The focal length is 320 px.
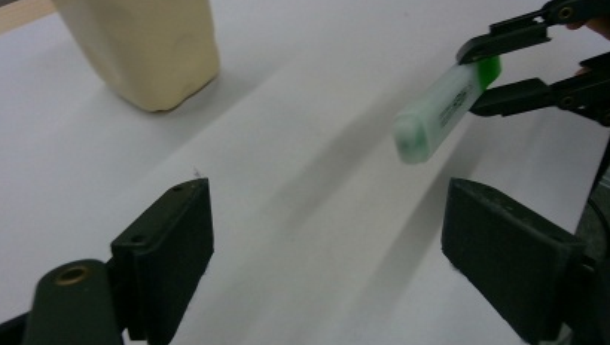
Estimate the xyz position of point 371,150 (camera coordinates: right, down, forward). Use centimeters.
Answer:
(5.2, -1.7, 25.4)

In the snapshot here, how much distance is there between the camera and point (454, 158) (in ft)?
0.833

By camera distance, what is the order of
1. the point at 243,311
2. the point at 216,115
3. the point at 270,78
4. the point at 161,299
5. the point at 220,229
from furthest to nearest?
the point at 270,78, the point at 216,115, the point at 220,229, the point at 243,311, the point at 161,299

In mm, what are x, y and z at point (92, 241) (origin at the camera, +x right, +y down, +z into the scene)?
(-135, 44, 202)

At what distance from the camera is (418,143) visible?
0.149 metres

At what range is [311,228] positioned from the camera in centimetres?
21.5

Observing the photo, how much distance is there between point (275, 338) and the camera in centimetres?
17.6

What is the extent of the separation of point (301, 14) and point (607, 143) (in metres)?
0.316

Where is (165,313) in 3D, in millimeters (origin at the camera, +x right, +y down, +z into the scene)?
(-30, 30, 69)

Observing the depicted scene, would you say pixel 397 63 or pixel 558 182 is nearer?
pixel 558 182

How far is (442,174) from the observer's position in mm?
244

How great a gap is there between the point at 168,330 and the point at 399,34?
35.6 centimetres

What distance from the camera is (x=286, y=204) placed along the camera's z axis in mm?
224

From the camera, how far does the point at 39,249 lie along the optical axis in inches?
7.79

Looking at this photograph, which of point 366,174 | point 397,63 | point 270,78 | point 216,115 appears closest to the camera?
point 366,174

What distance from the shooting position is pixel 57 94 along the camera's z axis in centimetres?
27.5

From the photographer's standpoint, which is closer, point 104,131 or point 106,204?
point 106,204

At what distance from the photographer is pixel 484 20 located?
0.370 meters

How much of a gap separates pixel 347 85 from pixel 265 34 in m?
0.110

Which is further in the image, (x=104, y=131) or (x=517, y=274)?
(x=104, y=131)

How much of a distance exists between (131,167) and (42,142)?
7.8 centimetres

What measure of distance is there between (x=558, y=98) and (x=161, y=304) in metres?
0.204

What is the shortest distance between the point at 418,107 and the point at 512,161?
6.16 inches
